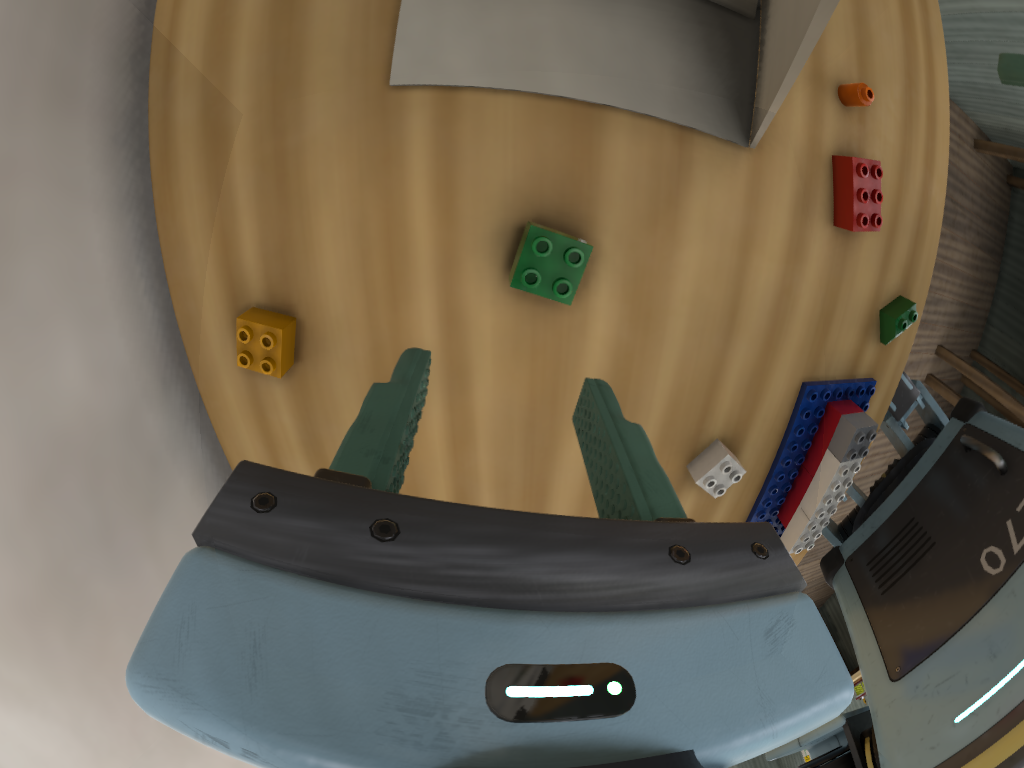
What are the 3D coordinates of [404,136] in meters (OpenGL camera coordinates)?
(-0.053, 0.121, -0.164)

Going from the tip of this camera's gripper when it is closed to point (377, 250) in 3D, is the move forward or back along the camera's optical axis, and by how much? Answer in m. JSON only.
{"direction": "forward", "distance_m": 0.040}

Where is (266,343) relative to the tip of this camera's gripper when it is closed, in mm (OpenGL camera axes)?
(-134, 23, -39)

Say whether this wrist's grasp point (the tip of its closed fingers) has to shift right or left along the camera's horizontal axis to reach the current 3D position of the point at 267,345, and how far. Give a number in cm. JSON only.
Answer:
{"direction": "left", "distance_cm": 13.3}

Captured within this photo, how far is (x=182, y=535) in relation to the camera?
22.0 centimetres

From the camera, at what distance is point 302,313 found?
20.6cm

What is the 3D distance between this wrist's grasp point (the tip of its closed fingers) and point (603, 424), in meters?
0.044

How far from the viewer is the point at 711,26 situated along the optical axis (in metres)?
0.131

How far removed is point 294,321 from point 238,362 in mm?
42

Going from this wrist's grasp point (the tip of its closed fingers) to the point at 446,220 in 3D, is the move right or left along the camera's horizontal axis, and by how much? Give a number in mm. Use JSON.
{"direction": "left", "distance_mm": 30}

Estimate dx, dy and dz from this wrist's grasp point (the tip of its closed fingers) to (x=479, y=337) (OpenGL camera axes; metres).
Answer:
(-0.015, 0.027, -0.067)

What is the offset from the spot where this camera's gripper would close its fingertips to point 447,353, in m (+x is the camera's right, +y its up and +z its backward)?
(-0.034, 0.018, -0.071)

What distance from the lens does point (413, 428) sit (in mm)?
123

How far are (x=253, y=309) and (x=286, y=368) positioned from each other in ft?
0.136

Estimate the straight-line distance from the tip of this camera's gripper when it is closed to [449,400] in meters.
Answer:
0.093

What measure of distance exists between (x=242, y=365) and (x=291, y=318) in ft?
0.134

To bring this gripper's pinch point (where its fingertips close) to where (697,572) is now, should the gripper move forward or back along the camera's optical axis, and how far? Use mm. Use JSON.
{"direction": "back", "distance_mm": 94}

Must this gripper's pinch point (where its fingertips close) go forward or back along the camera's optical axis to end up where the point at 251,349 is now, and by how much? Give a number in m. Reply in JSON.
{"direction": "forward", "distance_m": 0.042}

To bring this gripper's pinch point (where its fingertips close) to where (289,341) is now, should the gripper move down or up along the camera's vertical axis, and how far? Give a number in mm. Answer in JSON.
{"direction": "up", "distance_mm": 25}

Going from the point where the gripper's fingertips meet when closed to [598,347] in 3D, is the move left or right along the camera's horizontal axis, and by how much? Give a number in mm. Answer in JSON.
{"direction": "right", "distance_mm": 52}
